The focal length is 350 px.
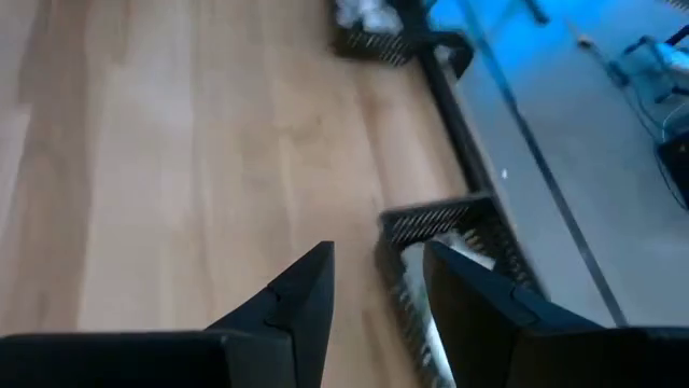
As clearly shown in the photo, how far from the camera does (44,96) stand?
0.263 meters

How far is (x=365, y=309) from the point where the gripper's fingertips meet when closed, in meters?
0.165

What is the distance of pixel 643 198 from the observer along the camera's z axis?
1772mm

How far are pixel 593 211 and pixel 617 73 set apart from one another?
1.272 metres

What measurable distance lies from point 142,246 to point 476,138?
0.319 m

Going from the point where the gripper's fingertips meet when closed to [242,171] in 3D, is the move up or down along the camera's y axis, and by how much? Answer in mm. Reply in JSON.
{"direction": "up", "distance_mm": 37}

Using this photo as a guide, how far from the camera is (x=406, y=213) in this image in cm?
25.5

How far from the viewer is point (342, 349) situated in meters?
0.241

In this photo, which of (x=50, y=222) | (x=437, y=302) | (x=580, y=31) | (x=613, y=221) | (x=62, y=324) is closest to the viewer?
(x=437, y=302)

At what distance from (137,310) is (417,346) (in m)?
0.182

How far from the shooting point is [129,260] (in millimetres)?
227

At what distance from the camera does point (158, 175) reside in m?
0.261

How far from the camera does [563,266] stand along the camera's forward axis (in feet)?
4.571

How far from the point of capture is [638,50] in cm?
242.4

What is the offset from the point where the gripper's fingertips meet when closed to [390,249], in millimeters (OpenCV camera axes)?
(17, 19, 131)

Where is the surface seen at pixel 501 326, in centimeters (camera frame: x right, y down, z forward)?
(2.7, 2.3, 6.2)

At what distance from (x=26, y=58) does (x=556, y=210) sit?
173.8cm

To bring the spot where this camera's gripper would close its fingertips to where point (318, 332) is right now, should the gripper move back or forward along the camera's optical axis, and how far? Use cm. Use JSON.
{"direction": "back", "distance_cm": 3.1}

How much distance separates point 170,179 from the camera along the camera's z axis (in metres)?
0.263

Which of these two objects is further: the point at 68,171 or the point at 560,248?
the point at 560,248

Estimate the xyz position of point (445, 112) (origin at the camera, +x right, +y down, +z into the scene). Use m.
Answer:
(0.105, -0.091, 0.386)

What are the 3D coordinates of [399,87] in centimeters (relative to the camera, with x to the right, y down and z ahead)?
(5.6, -12.1, 39.5)

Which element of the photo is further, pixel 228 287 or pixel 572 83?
pixel 572 83

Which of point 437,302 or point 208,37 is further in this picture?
point 208,37

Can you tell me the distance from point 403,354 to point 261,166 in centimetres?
18.3

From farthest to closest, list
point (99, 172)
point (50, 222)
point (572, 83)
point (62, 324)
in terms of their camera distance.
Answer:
point (572, 83), point (99, 172), point (50, 222), point (62, 324)

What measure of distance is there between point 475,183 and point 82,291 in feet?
1.069
